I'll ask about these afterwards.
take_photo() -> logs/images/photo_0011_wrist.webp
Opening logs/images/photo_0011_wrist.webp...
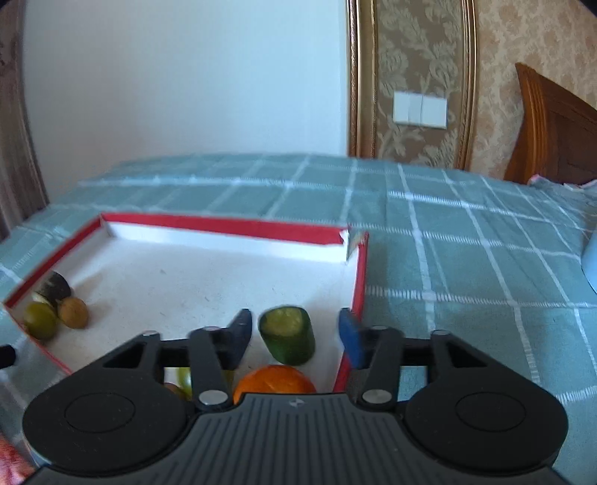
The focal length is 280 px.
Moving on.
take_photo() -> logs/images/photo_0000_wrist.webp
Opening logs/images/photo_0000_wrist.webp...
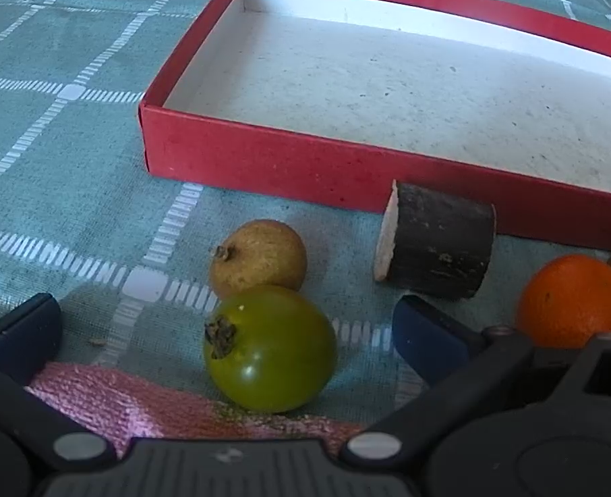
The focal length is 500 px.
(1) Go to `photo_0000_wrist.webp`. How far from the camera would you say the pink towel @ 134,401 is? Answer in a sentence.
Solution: The camera is separated from the pink towel @ 134,401 by 12.1 cm.
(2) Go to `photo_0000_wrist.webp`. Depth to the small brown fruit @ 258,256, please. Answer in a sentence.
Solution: The small brown fruit @ 258,256 has a depth from the camera of 14.8 cm.
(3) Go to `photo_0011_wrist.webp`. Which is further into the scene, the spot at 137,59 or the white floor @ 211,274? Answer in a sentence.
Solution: Comparing the spot at 137,59 with the white floor @ 211,274, the object at greater depth is the spot at 137,59.
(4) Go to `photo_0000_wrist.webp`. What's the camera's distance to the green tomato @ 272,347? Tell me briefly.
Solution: The scene depth at the green tomato @ 272,347 is 12.2 cm.
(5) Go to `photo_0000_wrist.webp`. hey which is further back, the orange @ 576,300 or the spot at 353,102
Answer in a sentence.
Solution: Comparing the orange @ 576,300 with the spot at 353,102, the object at greater depth is the spot at 353,102.
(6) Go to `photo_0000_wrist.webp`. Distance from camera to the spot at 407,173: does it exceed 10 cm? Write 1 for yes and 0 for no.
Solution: 1
